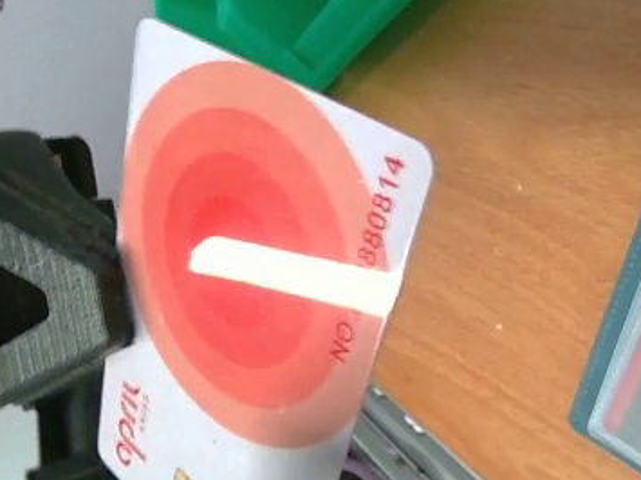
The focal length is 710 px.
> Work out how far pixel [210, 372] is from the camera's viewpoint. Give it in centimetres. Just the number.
10.6
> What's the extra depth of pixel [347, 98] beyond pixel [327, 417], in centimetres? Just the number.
34.6
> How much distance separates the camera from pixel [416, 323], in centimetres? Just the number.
36.3
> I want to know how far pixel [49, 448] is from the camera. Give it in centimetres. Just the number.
37.3
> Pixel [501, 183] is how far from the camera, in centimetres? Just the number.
32.0
